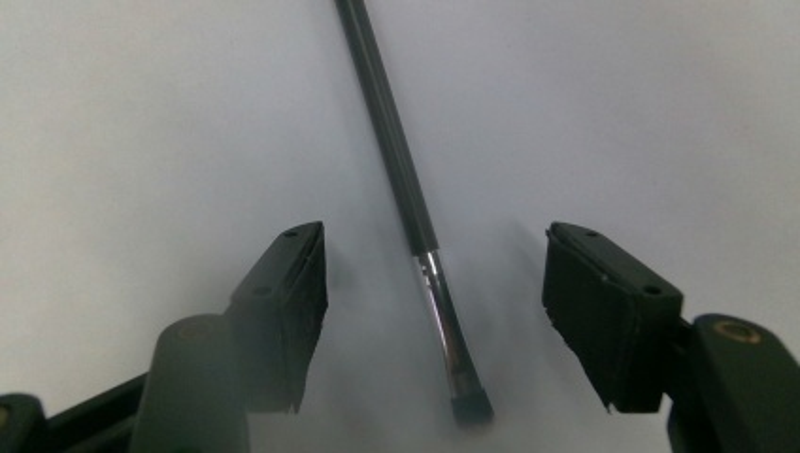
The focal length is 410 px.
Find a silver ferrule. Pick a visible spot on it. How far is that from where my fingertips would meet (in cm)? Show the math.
Where the fingertips would meet: pixel (431, 249), depth: about 11.2 cm
Silver ferrule: pixel (463, 374), depth: about 11.3 cm
Forward = object depth - fingertip depth = 11.3 - 11.2 = 0.1 cm
Right of the fingertips: about 0.9 cm
Down from the fingertips: about 3.5 cm
Total distance = sqrt(forward^2 + right^2 + down^2) = sqrt(0.1^2 + 0.9^2 + 3.5^2) = 3.6 cm
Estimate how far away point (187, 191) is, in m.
0.110
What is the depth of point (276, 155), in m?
0.111
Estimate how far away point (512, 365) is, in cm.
11.5
